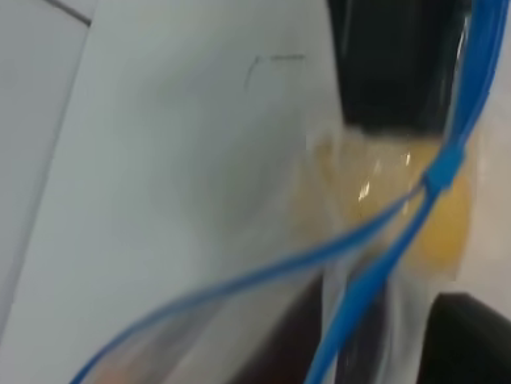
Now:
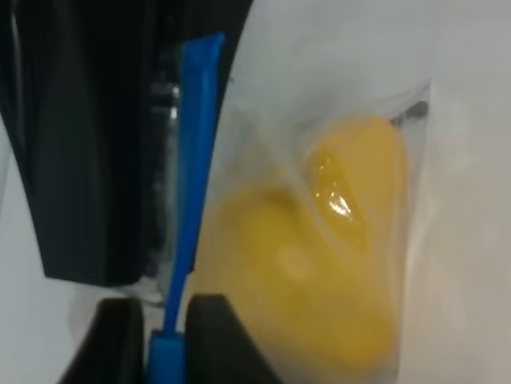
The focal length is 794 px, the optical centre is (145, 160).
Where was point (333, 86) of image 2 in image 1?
hidden
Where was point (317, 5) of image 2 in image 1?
out of view
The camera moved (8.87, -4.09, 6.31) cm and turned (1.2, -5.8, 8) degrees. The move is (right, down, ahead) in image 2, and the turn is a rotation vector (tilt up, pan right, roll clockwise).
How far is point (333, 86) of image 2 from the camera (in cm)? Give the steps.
In image 1: hidden, so can't triangulate
Depth ≈ 29.8 cm
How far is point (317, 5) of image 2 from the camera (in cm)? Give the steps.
In image 1: out of view, so can't triangulate
Depth ≈ 31.4 cm
